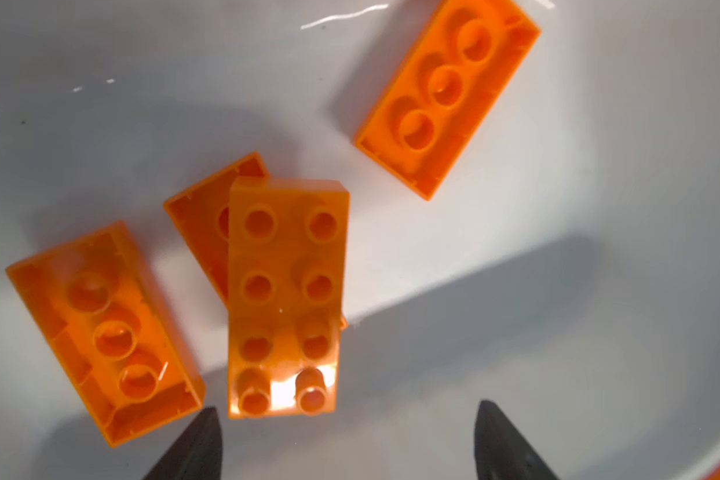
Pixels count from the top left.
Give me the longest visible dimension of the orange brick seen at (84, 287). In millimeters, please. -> Around 63 mm, longest side.
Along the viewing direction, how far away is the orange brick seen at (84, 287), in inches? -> That's 4.7 in.
